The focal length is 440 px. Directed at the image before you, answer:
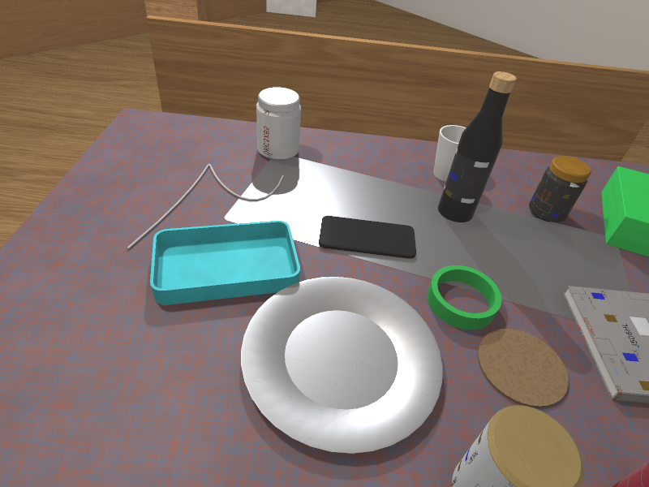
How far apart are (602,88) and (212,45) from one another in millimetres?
921

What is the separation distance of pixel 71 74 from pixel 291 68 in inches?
76.34

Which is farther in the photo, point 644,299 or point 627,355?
point 644,299

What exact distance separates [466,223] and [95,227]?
0.57 metres

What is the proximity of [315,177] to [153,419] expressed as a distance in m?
0.47

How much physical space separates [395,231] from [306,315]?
21.4 centimetres

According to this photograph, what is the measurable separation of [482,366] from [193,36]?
93.3cm

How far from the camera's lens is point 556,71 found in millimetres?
1023

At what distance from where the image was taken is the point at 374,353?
523mm

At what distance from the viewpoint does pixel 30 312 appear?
0.53 metres

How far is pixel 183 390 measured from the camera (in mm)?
473

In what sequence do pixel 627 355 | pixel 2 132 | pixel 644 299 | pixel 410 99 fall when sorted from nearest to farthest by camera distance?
pixel 627 355 < pixel 644 299 < pixel 410 99 < pixel 2 132

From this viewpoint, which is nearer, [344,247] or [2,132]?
[344,247]

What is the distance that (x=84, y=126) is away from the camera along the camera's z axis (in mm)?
2028

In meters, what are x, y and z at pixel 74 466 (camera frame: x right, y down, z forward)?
(-0.231, 0.206, 0.409)

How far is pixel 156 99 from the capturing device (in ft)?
7.48

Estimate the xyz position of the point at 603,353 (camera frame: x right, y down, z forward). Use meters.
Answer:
(0.338, 0.133, 0.537)

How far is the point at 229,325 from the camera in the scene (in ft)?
1.77

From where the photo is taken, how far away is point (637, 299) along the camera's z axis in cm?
61.0

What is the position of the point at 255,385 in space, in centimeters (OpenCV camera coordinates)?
(-7.3, 15.1, 47.0)

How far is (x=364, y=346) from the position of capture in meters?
0.53

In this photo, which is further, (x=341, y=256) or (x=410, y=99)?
(x=410, y=99)

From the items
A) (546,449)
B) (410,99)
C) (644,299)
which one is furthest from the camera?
(410,99)
